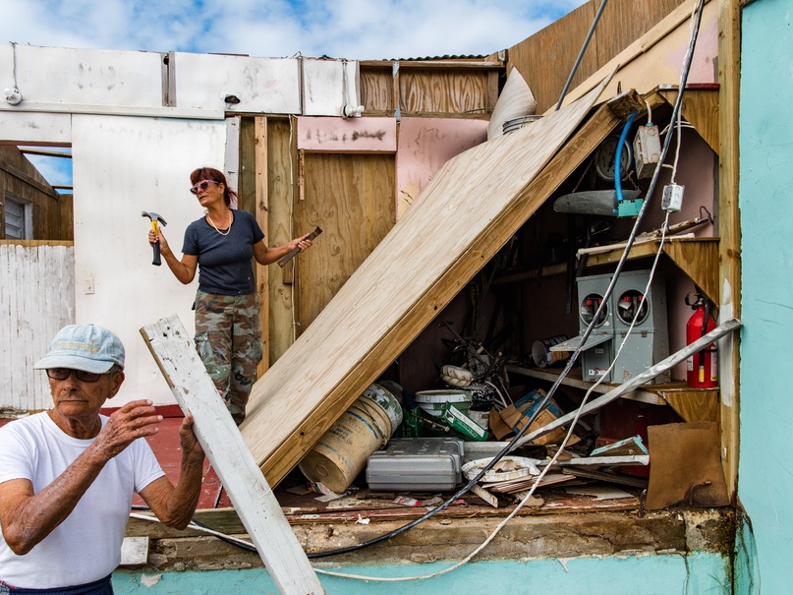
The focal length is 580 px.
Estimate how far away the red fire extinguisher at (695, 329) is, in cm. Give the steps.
Edges: (700, 294), (702, 388)
Actual span ≈ 39.1 cm
Span in pixels = √((702 - 700)² + (388 - 294)²) = 94 px
Depth = focal length · actual span / span in pixels = 580 · 39.1 / 94 = 241.3 cm
